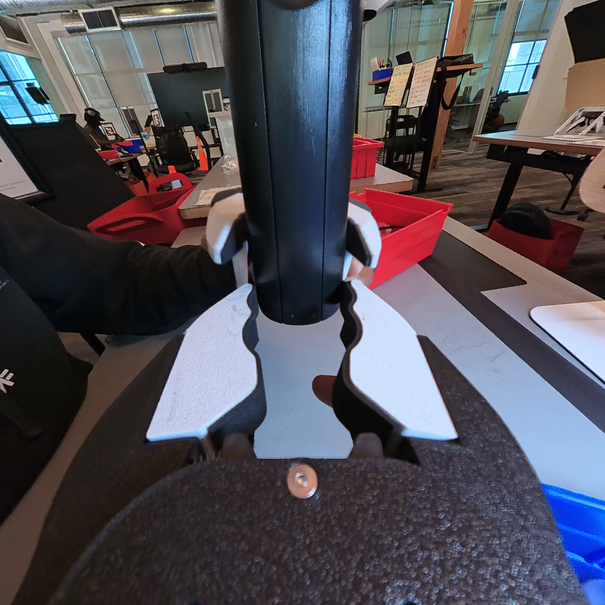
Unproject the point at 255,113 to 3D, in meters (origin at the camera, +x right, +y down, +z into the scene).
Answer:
(-0.015, -0.061, 0.082)

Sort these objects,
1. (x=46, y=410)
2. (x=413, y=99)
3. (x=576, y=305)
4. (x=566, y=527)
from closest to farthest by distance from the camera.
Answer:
(x=566, y=527), (x=46, y=410), (x=576, y=305), (x=413, y=99)

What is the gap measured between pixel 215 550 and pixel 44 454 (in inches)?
13.88

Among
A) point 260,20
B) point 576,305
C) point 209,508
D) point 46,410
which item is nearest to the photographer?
point 209,508

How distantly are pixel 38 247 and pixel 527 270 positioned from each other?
2.433 feet

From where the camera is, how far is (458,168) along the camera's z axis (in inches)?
165.05

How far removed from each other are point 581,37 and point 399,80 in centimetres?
156.6

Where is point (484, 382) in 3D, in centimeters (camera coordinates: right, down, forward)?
(20.9, 9.2, 29.2)

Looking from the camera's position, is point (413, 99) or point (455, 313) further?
point (413, 99)

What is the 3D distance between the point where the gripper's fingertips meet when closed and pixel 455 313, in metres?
0.337

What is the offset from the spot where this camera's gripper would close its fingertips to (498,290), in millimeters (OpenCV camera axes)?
(326, -12, 278)

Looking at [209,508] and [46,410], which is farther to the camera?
[46,410]

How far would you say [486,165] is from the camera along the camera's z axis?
4150 millimetres

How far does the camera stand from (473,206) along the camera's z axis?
274.7 cm

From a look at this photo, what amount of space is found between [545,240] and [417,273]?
1576mm

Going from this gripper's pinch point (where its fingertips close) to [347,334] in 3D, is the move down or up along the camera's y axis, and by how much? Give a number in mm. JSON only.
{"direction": "down", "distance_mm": 22}

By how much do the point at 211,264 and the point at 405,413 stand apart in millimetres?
318

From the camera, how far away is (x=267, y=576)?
39mm

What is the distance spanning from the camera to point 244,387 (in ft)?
0.238

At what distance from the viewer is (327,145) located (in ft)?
0.289

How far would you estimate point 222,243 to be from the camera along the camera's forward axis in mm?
113

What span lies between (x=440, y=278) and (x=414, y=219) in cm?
15.3

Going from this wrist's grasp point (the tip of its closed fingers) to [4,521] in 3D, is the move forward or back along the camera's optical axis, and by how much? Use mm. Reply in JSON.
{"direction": "forward", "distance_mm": 79}

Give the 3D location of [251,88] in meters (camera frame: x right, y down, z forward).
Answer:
(-0.016, -0.066, 0.078)

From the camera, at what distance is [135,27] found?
16.371 feet

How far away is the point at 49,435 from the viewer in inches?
10.58

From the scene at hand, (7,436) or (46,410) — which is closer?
(7,436)
